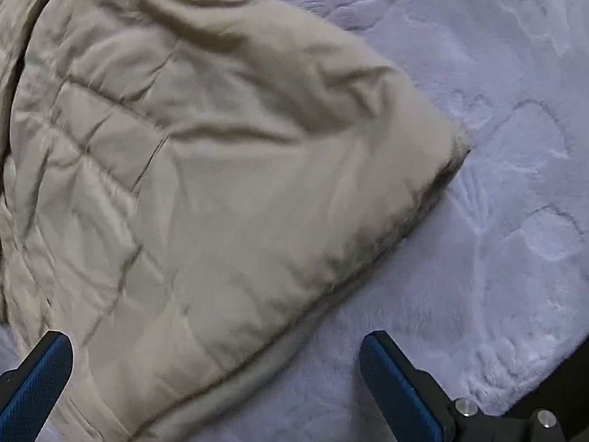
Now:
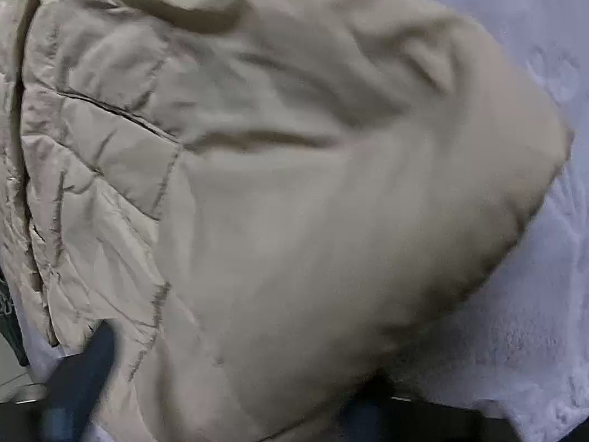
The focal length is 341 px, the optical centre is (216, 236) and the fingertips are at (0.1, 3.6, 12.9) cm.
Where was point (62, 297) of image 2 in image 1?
[24, 269]
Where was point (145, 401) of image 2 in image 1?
[98, 364]
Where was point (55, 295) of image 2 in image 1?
[16, 266]
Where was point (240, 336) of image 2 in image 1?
[208, 285]
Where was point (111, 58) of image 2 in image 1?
[116, 54]
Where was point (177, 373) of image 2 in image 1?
[138, 329]
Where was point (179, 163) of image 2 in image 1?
[164, 149]
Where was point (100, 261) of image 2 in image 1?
[72, 232]
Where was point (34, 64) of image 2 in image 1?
[39, 46]
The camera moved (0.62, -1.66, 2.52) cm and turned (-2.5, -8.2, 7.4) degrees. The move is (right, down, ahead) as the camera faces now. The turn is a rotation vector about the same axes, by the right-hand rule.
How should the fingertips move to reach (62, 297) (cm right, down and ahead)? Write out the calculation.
Same point in image 1: (24, 269)
Lens distortion: too large to triangulate
Depth ≈ 28.8 cm
Right of the camera ≈ -14.2 cm
Down from the camera ≈ 5.7 cm
From the fingertips = (right, down, depth) − fingertips = (-14.2, 5.7, 28.8) − (0.1, 3.6, 12.9) = (-14.3, 2.1, 15.9) cm
Between the fingers? no
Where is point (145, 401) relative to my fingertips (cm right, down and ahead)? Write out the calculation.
Same point in image 1: (98, 364)
Lens distortion: too large to triangulate
Depth ≈ 16.9 cm
Right of the camera ≈ -3.9 cm
Down from the camera ≈ 9.1 cm
From the fingertips = (right, down, depth) − fingertips = (-3.9, 9.1, 16.9) − (0.1, 3.6, 12.9) = (-4.0, 5.5, 4.0) cm
Between the fingers? no
